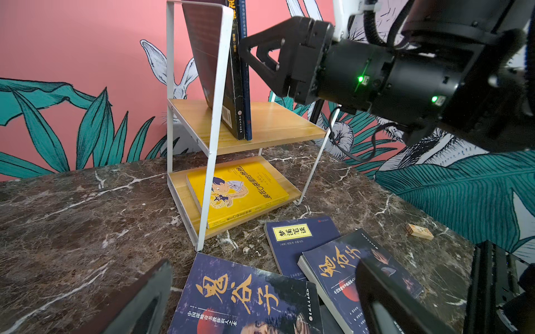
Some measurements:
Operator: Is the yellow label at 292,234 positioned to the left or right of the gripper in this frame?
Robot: right
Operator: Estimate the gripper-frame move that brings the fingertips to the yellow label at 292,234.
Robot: 7.3 cm to the right, 24.1 cm down, 24.9 cm forward
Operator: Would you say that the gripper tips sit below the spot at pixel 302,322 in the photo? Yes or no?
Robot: no
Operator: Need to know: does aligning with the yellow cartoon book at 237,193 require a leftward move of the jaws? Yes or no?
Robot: yes
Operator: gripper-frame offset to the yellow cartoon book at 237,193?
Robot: 5.2 cm to the left, 16.8 cm down, 29.5 cm forward
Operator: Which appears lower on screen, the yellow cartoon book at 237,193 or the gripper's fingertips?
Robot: the gripper's fingertips
